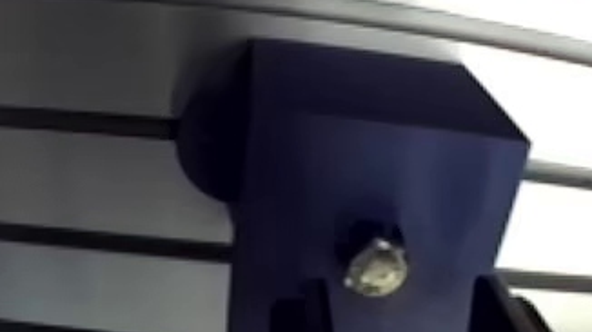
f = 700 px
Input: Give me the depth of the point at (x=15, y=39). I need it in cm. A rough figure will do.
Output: Around 23 centimeters.
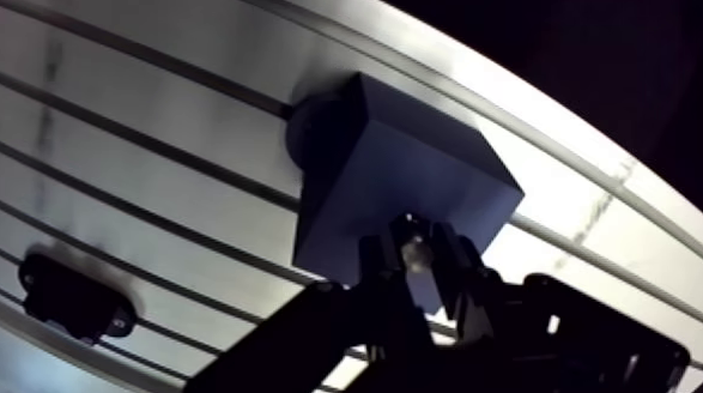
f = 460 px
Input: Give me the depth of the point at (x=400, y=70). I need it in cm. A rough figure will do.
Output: Around 23 centimeters.
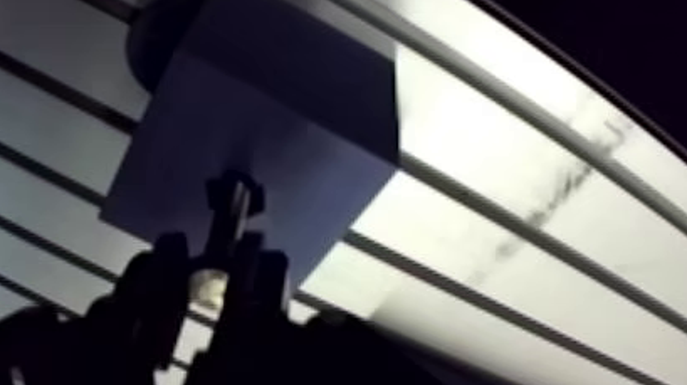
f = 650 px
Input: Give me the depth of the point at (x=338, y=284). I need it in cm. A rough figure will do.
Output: Around 32 centimeters.
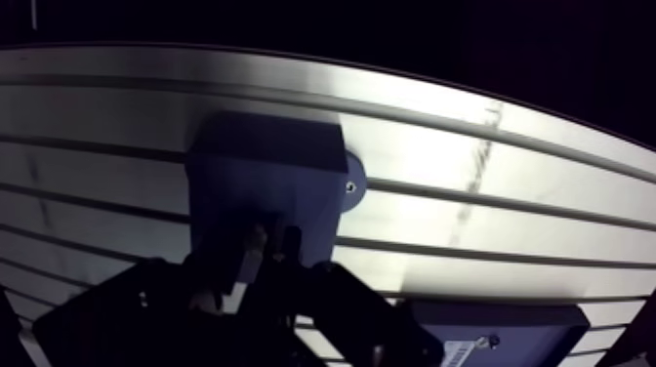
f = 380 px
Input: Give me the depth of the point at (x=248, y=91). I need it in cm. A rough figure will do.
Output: Around 22 centimeters.
